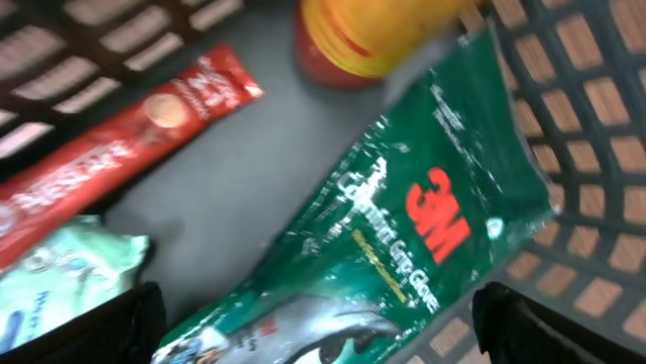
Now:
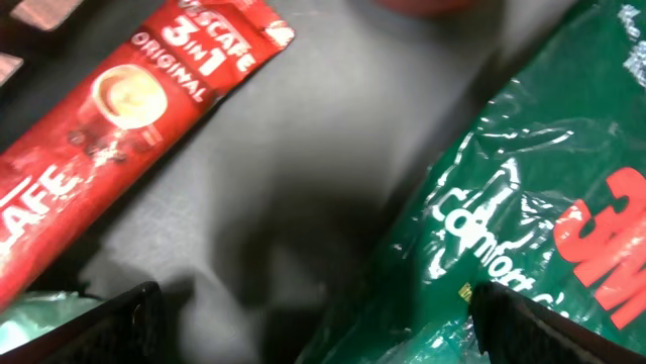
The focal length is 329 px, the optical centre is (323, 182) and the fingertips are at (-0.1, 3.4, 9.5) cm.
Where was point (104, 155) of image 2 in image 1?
[147, 139]
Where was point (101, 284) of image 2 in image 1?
[115, 223]
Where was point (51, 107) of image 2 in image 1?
[121, 109]
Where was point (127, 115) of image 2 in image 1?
[162, 120]
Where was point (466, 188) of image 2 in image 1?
[356, 172]
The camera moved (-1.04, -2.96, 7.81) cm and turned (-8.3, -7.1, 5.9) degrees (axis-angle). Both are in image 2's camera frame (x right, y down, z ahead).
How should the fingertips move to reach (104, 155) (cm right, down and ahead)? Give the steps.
Same point in image 1: (147, 139)
Lens distortion: small
With the camera's turn undone = (147, 139) rotated by (8.3, 7.1, -5.9) degrees = (187, 109)
Parallax in x = 187 - 104 = 83 px
Pixels from centre = 187 - 323 = -136 px
Depth = (focal length · move right - pixels from centre · move ahead) / parallax = (329 · (-1.04) - (-136) · 7.81) / 83 = (-342.16 - (-1062.16)) / 83 = 720 / 83 = 8.7 cm
Right of the camera = (x - centre x) · depth / focal length = (104 - 323) · 8.7 / 329 = -5.8 cm
Down from the camera = (y - centre y) · depth / focal length = (155 - 182) · 8.7 / 329 = -0.7 cm
Offset = (right, down, depth) - fingertips = (-5.8, -0.7, 8.7) - (-0.1, 3.4, 9.5) = (-5.7, -4.1, -0.8) cm
Between the fingers? no
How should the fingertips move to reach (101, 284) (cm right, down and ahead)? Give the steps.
Same point in image 1: (115, 223)
Lens distortion: small
With the camera's turn undone = (115, 223) rotated by (8.3, 7.1, -5.9) degrees = (173, 192)
Parallax in y = 192 - 284 = -92 px
Pixels from centre = 192 - 182 = 10 px
Depth = (focal length · move down - pixels from centre · move ahead) / parallax = (329 · (-2.96) - 10 · 7.81) / (-92) = (-973.84 - 78.1) / (-92) = -1051.94 / (-92) = 11.4 cm
Right of the camera = (x - centre x) · depth / focal length = (101 - 323) · 11.4 / 329 = -7.7 cm
Down from the camera = (y - centre y) · depth / focal length = (284 - 182) · 11.4 / 329 = 3.5 cm
Offset = (right, down, depth) - fingertips = (-7.7, 3.5, 11.4) - (-0.1, 3.4, 9.5) = (-7.6, 0.1, 1.9) cm
Between the fingers? no
